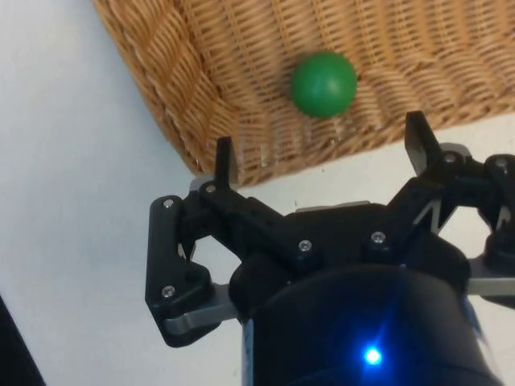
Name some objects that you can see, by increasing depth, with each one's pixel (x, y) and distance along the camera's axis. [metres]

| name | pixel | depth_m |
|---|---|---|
| green ball | [323, 84] | 0.315 |
| brown wicker basket | [206, 71] | 0.341 |

